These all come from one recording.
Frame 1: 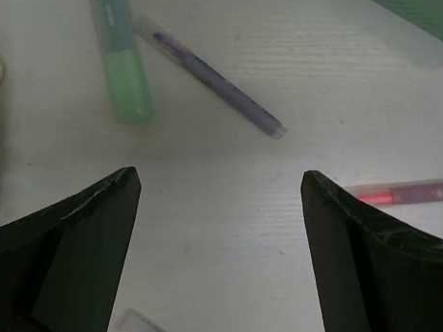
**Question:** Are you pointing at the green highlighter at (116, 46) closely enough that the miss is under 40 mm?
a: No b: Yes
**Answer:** a

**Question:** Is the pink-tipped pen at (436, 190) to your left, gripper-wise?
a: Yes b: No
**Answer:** b

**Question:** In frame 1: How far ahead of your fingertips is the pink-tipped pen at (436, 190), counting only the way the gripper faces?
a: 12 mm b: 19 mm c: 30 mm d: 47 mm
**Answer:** d

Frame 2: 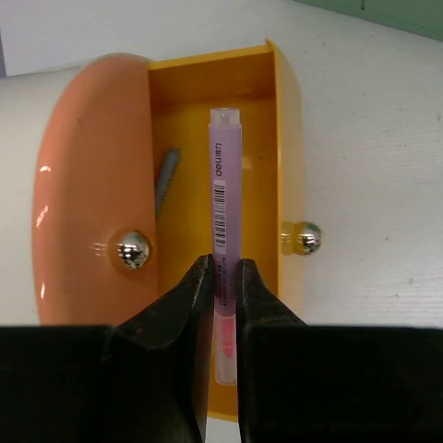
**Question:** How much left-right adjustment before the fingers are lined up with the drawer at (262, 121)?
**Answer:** Right 20 mm.

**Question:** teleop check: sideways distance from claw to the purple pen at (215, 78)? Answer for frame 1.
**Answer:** Left 6 mm.

